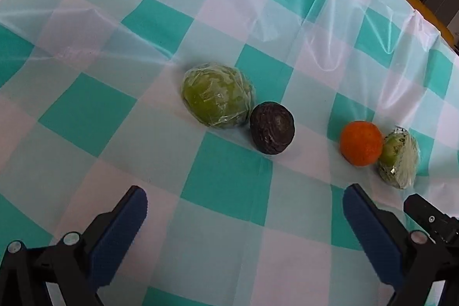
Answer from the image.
If a sheet were pulled sideways across the picture so it covered the wrapped green fruit at 218,95 before the orange at 360,143, which side would it come from, right or left?
Answer:
left
If this photo were rotated 90 degrees clockwise, would the orange at 360,143 end up below or above the wrapped green fruit at 218,95?
Answer:
below
